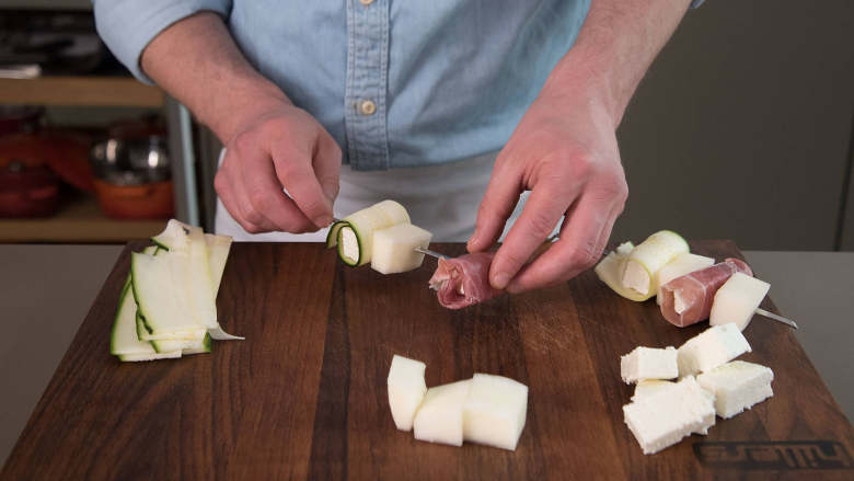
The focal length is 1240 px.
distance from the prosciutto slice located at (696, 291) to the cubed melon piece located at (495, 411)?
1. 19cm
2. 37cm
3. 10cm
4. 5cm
1
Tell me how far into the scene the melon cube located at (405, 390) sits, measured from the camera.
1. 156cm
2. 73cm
2
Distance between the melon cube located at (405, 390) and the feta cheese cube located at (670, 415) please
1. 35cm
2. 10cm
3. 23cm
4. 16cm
4
